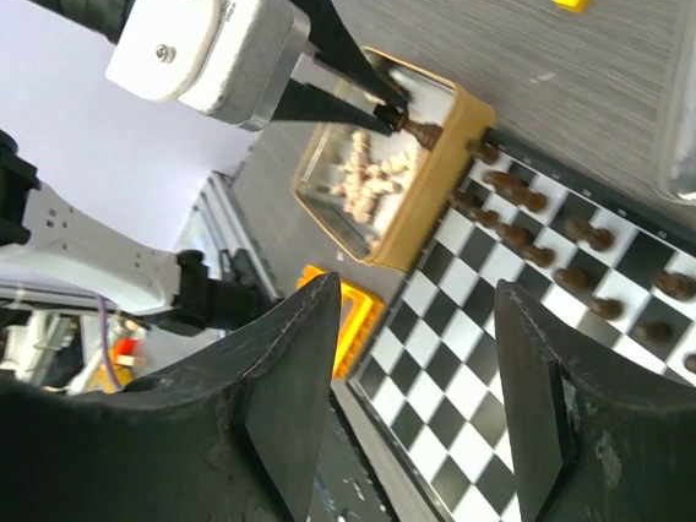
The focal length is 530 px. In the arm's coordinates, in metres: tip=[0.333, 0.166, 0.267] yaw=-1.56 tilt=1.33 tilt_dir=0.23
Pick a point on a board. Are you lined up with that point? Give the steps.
Board: at (423, 378)
Going straight down, the gripper lands at: (679, 364)
Gap right in the image ≈ -0.215 m
Gap up in the image ≈ 0.006 m, ignoring height (the point only appears below the landing spot because of the viewpoint)
Image right, in the arm's axes = (cos(yaw), sin(yaw)) = (cos(-1.56), sin(-1.56)) = (0.011, -1.000)
Image up, in the arm's axes = (-sin(yaw), cos(yaw)) = (1.000, 0.011)
Move = gap right · image right + gap up · image up = -0.215 · (0.011, -1.000) + 0.006 · (1.000, 0.011) = (0.004, 0.215) m
Goal = tip + move = (0.333, 0.166) + (0.004, 0.215) = (0.337, 0.381) m
Length of the move = √(0.004² + 0.215²) = 0.215 m
Lined up (within 0.02 m)? 0.215 ≥ 0.02, so no
